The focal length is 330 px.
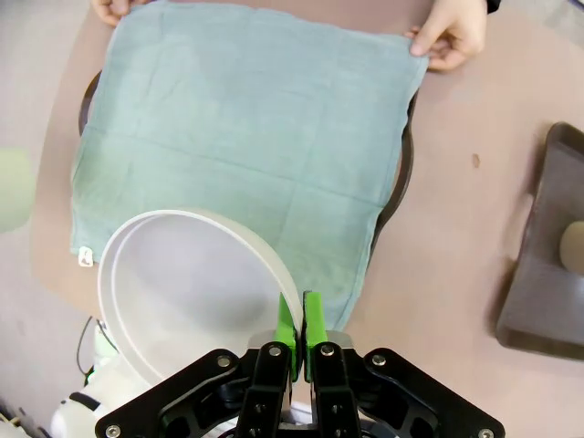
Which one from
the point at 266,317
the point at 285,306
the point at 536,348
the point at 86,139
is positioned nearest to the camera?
the point at 285,306

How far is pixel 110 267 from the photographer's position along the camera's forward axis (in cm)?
15.7

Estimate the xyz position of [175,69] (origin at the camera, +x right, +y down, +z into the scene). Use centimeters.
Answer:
(-15.1, -19.7, 36.7)

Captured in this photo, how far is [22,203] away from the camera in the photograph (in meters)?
0.193

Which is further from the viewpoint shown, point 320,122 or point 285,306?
point 320,122

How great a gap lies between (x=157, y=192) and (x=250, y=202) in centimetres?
12.3

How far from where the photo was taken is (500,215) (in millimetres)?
345

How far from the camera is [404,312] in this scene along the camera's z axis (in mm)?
370

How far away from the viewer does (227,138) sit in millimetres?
368

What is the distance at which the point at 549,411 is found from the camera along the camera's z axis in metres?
0.354

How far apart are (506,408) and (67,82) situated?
831 millimetres

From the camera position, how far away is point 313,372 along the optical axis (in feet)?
0.314

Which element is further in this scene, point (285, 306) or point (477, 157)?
point (477, 157)

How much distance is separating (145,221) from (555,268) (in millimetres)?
455

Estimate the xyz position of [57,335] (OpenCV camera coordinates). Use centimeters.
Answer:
(-100.8, 46.2, 109.5)

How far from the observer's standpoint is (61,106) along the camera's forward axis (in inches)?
15.84

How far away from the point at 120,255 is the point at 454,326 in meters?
0.370
